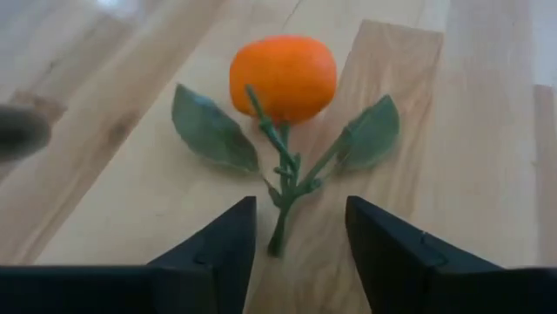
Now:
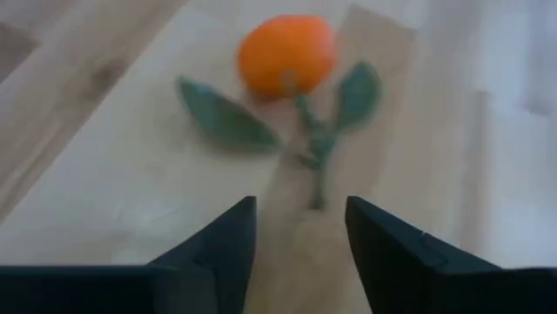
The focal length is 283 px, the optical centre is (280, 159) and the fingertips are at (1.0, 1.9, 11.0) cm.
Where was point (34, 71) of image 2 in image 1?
[60, 133]
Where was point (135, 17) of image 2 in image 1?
[149, 72]
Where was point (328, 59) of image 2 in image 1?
[327, 83]
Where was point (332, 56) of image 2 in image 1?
[332, 78]
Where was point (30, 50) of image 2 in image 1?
[59, 115]
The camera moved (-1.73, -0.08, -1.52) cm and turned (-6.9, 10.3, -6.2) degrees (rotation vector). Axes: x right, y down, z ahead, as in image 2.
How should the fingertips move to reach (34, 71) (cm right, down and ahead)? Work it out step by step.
Same point in image 1: (60, 133)
Lens distortion: small
Corrected for the turn = (60, 133) rotated by (6.9, -10.3, 6.2) degrees = (-37, 58)
Disparity in x = -37 − 34 = -71 px
Pixels from centre = -37 − 280 = -317 px
Depth = (focal length × move right − pixels from centre × move ahead) ÷ disparity = (283 × (-1.73) − (-317) × (-1.52)) ÷ (-71) = (-489.59 − 481.84) ÷ (-71) = -971.43 ÷ (-71) = 13.7 cm
Right of the camera ≈ -12.1 cm
Down from the camera ≈ -4.3 cm
From the fingertips = (right, down, depth) − fingertips = (-12.1, -4.3, 13.7) − (1.0, 1.9, 11.0) = (-13.1, -6.2, 2.7) cm
Between the fingers? no
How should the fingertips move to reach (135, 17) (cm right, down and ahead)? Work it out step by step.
Same point in image 1: (149, 72)
Lens distortion: small
Corrected for the turn = (149, 72) rotated by (6.9, -10.3, 6.2) degrees = (86, 2)
Disparity in x = 86 − 135 = -49 px
Pixels from centre = 86 − 280 = -194 px
Depth = (focal length × move right − pixels from centre × move ahead) ÷ disparity = (283 × (-1.73) − (-194) × (-1.52)) ÷ (-49) = (-489.59 − 294.88) ÷ (-49) = -784.47 ÷ (-49) = 16.0 cm
Right of the camera = (x − centre x) × depth ÷ focal length = (135 − 280) × 16.0 ÷ 283 = -8.2 cm
Down from the camera = (y − centre y) × depth ÷ focal length = (17 − 159) × 16.0 ÷ 283 = -8.0 cm
From the fingertips = (right, down, depth) − fingertips = (-8.2, -8.0, 16.0) − (1.0, 1.9, 11.0) = (-9.2, -9.9, 5.0) cm
Between the fingers? no
